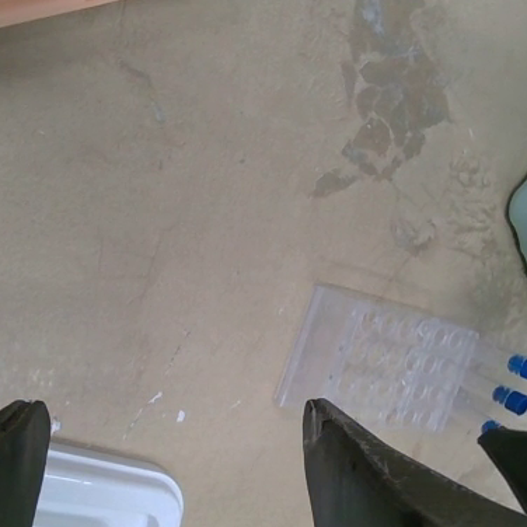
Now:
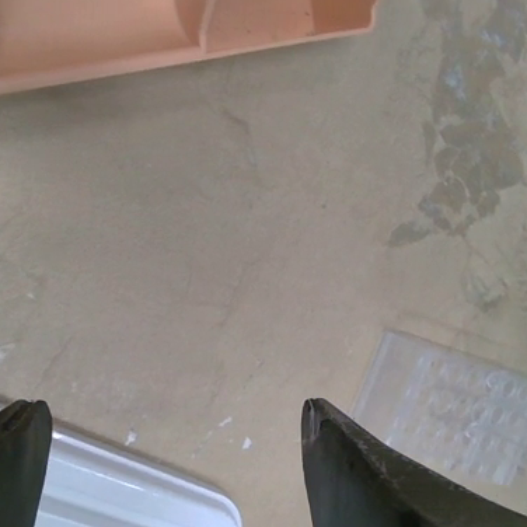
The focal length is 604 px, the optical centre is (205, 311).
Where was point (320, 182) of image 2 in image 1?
[235, 135]
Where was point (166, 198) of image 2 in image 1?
[64, 166]
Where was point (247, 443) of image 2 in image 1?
[181, 416]
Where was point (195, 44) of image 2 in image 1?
out of view
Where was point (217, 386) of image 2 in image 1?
[144, 362]
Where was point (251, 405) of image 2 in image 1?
[182, 377]
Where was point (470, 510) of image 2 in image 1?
on the gripper
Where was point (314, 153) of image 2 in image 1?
[227, 104]
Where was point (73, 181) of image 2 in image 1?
out of view
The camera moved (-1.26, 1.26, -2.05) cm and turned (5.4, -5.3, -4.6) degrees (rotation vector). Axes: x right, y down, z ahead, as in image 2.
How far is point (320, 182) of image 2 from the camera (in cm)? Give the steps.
Same point in image 1: (235, 135)
Lens distortion: small
With the camera's turn undone = (235, 135) rotated by (-5.4, 5.3, 4.6) degrees = (302, 199)
Shift in x = 302 - 320 = -18 px
Pixels from centre = 302 - 205 = 97 px
Depth = (focal length · move right - pixels from centre · move ahead) / shift = (604 · (-1.26) - 97 · (-2.05)) / (-18) = (-761.04 - (-198.85)) / (-18) = -562.19 / (-18) = 31.2 cm
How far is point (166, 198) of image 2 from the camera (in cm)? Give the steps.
Same point in image 1: (64, 166)
Lens distortion: small
With the camera's turn undone = (64, 166) rotated by (-5.4, 5.3, 4.6) degrees = (133, 219)
Shift in x = 133 - 166 = -33 px
Pixels from centre = 133 - 205 = -72 px
Depth = (focal length · move right - pixels from centre · move ahead) / shift = (604 · (-1.26) - (-72) · (-2.05)) / (-33) = (-761.04 - 147.6) / (-33) = -908.64 / (-33) = 27.5 cm
